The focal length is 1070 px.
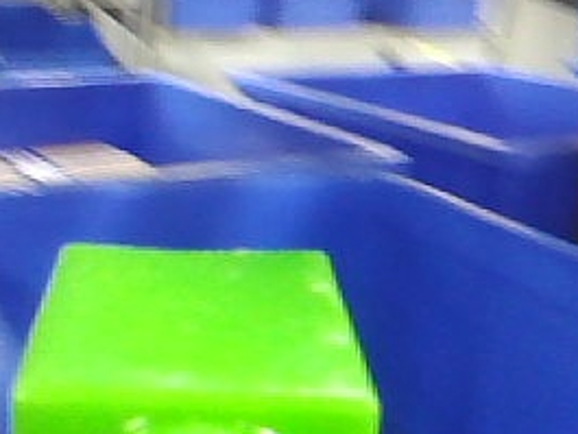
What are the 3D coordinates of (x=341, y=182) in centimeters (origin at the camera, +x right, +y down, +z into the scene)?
(3.3, -2.2, 69.6)

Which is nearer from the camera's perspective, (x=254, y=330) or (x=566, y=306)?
(x=254, y=330)

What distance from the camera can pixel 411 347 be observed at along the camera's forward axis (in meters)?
0.679

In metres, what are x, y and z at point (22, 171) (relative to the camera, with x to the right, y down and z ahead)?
(-0.241, -0.042, 0.955)

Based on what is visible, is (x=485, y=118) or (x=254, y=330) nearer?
(x=254, y=330)

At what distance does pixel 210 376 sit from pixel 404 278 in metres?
0.591

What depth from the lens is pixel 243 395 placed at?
0.304ft

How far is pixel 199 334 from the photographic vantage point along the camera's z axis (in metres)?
0.102

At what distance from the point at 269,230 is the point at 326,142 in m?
0.154

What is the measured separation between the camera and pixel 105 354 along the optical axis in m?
0.096

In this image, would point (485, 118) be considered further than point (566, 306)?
Yes

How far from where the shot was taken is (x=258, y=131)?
91.3cm

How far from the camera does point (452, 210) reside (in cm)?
63.8

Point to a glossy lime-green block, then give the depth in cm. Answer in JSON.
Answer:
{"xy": [195, 376], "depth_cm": 9.4}

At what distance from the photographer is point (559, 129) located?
1.158 m

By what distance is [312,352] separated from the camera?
101 mm

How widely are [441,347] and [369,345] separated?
81 mm

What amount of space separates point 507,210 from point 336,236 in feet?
0.588
